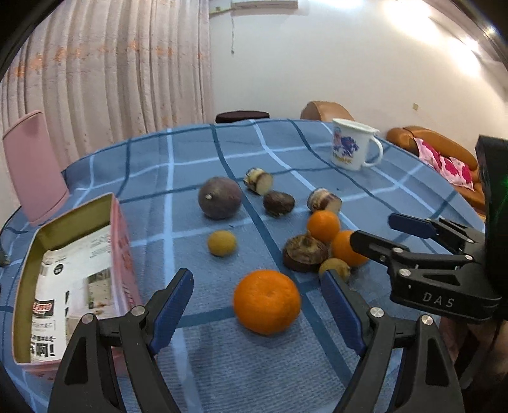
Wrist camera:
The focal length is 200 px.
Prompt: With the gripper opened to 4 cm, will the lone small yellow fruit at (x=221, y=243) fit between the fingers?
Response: Yes

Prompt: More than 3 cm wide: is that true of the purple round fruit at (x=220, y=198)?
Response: Yes

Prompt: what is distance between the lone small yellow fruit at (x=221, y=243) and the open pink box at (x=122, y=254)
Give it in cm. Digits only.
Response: 9.5

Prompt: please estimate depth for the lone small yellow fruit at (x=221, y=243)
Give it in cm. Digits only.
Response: 17.6

